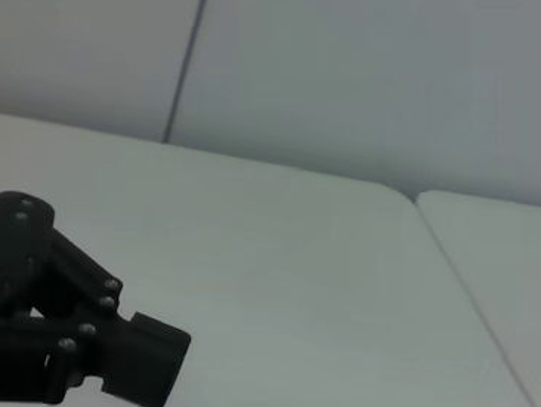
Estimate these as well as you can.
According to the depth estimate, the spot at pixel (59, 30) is 61.0 cm from the camera.
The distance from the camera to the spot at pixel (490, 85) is 68.1 cm.
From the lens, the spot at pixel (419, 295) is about 58.4 cm away.
